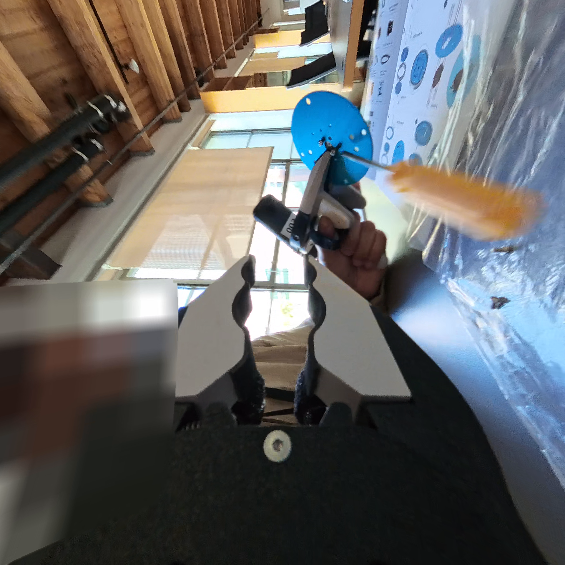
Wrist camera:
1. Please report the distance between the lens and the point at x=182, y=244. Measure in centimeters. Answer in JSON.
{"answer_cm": 244}
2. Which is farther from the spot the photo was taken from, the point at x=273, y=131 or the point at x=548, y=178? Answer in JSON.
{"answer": "point at x=273, y=131"}
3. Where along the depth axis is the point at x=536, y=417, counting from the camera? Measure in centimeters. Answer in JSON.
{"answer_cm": 11}
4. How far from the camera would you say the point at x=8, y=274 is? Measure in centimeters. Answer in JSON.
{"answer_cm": 205}
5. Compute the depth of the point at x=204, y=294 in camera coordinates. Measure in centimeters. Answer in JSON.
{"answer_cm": 10}
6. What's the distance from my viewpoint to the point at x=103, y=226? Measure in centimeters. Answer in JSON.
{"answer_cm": 250}
